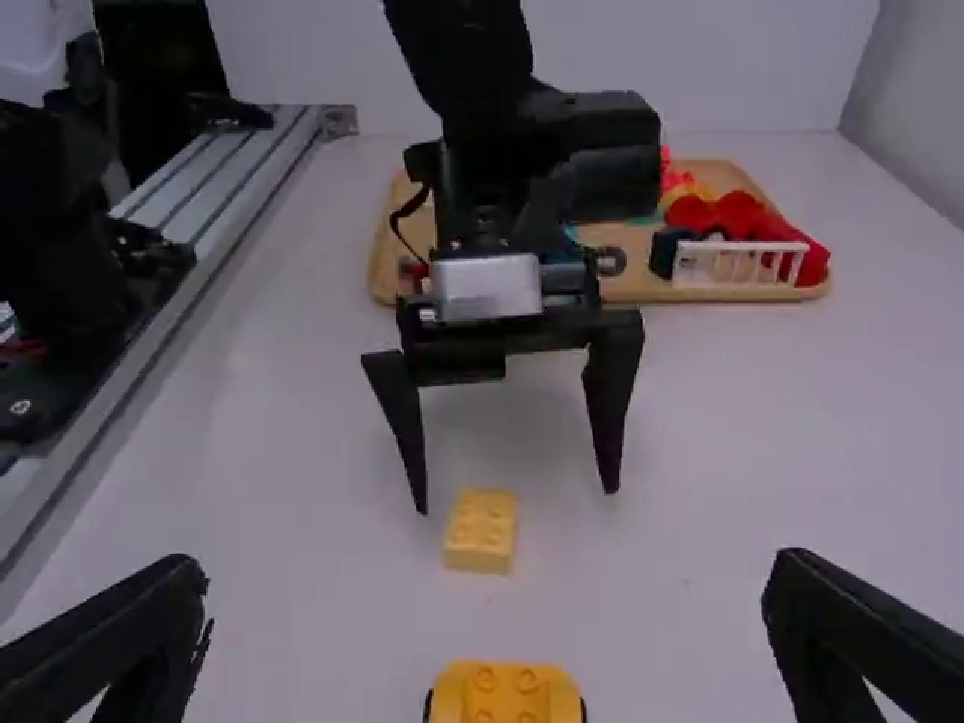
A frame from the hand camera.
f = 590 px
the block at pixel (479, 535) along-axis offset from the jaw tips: 15 cm
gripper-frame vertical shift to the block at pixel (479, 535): down by 13 cm
